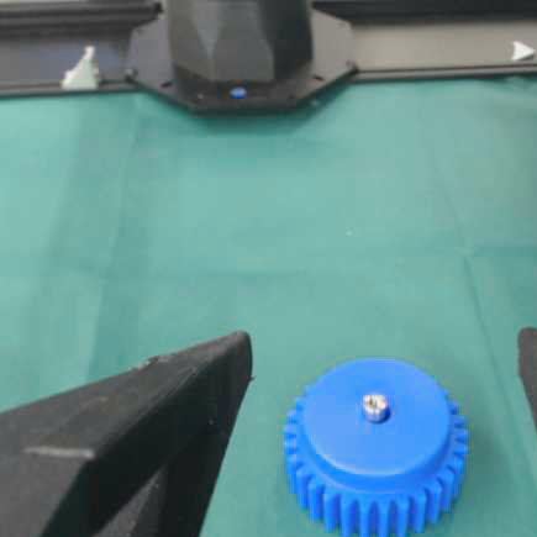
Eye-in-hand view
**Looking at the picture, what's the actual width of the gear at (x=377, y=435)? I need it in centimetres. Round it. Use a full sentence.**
The physical width of the gear at (x=377, y=435) comes out to 8cm.

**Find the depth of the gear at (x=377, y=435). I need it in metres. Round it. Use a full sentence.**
The camera is separated from the gear at (x=377, y=435) by 0.37m.

